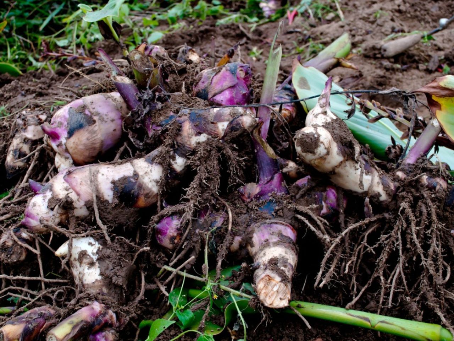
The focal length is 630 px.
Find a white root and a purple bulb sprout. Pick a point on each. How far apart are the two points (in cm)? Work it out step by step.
White root: pixel (340, 152), depth ≈ 62.9 cm
Purple bulb sprout: pixel (86, 128), depth ≈ 67.2 cm
Difference across the image ≈ 26.4 cm
Depth difference = 67.2 − 62.9 = 4.3 cm
Total distance = √(difference across the image² + depth difference²) = √(26.4² + 4.3²) = 26.7 cm
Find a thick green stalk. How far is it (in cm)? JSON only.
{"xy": [269, 85], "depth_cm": 69.2}
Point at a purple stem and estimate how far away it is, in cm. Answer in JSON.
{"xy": [121, 82], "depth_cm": 69.0}
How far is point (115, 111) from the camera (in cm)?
69.4
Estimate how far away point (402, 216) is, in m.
0.642
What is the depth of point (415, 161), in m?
0.677
